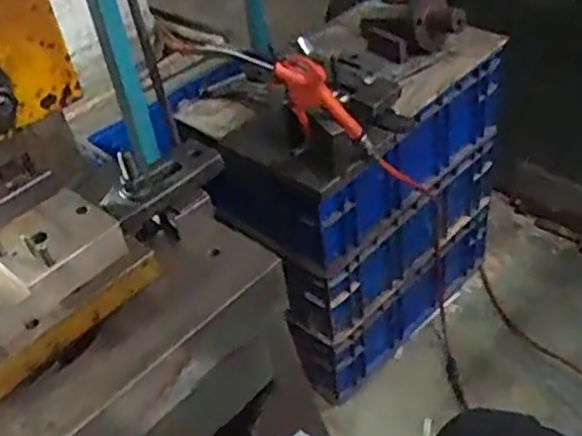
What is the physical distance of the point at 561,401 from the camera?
1.211 m

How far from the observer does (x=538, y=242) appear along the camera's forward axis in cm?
144.5

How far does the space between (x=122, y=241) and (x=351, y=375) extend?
0.768 meters

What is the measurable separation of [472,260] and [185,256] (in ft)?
3.012

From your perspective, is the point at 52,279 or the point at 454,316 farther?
the point at 454,316

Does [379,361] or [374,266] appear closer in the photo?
[374,266]

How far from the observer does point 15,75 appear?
1.305ft

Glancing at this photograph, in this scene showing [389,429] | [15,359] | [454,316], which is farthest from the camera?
[454,316]

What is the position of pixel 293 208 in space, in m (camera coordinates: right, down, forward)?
(0.004, -0.013, 0.963)

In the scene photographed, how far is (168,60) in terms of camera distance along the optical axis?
206.9 centimetres

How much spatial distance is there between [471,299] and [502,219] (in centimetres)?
20.0

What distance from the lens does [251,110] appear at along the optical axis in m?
1.074

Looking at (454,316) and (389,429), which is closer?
(389,429)

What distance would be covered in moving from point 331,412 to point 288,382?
0.475 metres

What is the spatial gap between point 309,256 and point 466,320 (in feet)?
1.827

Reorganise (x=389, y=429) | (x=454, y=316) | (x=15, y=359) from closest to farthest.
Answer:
(x=15, y=359) → (x=389, y=429) → (x=454, y=316)

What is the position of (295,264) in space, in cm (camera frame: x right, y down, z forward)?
(0.8, 7.0, 107.0)

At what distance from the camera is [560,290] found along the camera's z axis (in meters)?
1.351

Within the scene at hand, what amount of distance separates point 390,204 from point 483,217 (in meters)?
0.348

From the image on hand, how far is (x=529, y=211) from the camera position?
5.022 ft

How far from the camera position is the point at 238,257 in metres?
0.594

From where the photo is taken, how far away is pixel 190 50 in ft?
6.611

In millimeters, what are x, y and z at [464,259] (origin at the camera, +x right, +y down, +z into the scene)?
(345, 82, 1379)
